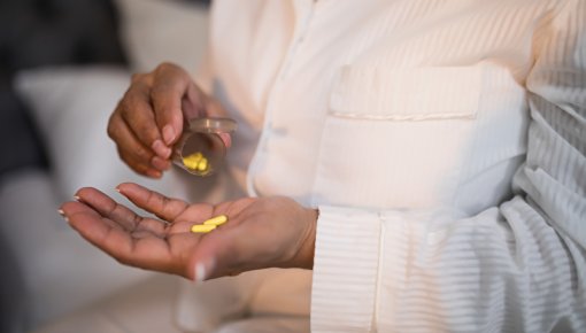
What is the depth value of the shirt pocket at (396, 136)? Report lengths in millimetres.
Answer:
approximately 574 mm
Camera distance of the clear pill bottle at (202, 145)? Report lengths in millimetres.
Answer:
approximately 594 mm
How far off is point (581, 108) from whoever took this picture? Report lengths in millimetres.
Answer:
approximately 534 mm
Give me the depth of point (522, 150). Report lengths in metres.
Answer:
approximately 0.583 m
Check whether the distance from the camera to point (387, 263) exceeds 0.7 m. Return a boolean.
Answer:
false
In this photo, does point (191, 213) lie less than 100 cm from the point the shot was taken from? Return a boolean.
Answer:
true
